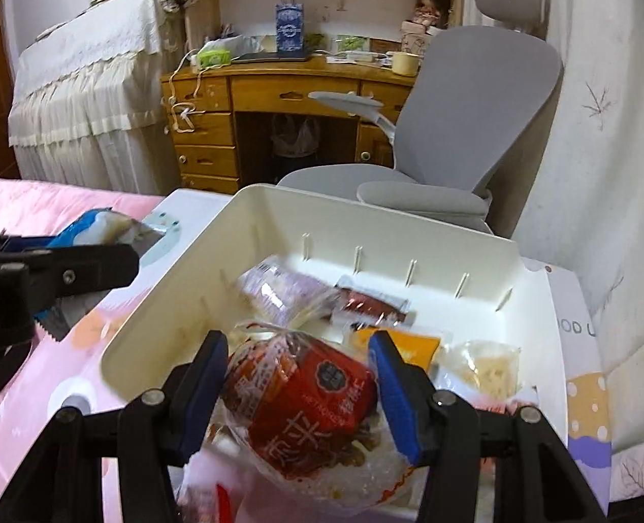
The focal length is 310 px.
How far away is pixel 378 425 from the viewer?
94 mm

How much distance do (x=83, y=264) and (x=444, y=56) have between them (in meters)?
0.888

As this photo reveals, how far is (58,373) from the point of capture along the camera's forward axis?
0.746 ft

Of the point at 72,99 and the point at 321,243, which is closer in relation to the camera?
the point at 321,243

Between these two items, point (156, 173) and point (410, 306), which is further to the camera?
point (156, 173)

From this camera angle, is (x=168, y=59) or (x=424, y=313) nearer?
(x=424, y=313)

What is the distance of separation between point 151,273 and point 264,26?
150.3cm

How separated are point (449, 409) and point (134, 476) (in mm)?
77

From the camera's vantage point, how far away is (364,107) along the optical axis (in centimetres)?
84.1

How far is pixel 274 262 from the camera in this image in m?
0.290

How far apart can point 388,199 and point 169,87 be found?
1130 millimetres

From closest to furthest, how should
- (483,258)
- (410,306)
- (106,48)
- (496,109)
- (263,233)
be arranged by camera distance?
(483,258), (410,306), (263,233), (496,109), (106,48)

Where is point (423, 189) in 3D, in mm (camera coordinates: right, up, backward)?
(157, 108, -450)

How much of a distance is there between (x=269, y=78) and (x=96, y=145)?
3.222ft

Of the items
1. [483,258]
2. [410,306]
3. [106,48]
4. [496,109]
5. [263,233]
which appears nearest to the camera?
[483,258]

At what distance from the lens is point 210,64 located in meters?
1.002

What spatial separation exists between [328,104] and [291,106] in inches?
9.85

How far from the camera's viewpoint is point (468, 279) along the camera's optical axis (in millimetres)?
306

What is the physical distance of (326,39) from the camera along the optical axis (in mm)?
1238

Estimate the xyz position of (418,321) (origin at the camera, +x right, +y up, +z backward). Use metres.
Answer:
(0.099, -0.060, -0.302)

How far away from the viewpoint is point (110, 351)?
0.561 ft

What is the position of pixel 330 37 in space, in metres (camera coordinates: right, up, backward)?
(0.063, 1.084, -1.227)

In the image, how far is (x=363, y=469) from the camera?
0.089 meters
